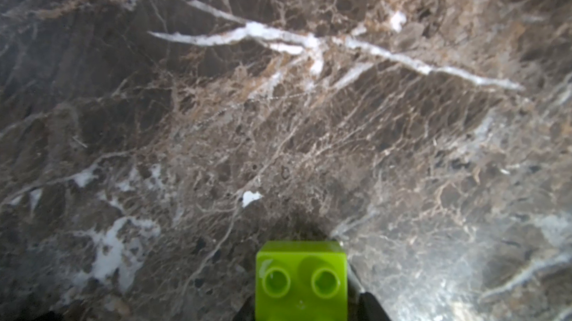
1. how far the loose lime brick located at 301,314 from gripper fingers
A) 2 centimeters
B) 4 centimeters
A
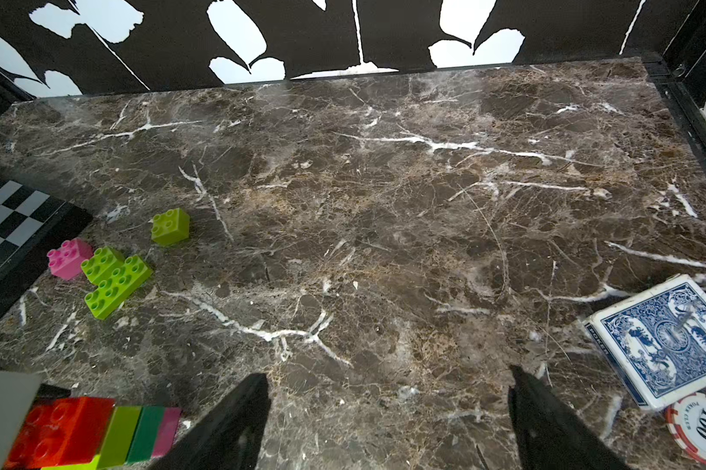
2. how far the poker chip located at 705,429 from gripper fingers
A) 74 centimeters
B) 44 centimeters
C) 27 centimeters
C
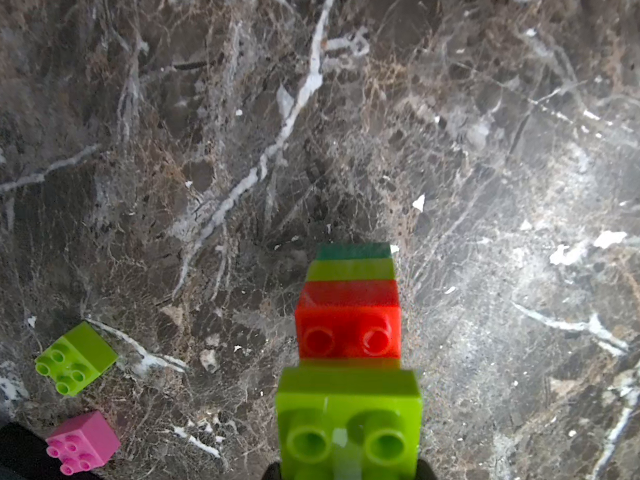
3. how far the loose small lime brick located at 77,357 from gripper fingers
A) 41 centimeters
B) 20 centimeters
B
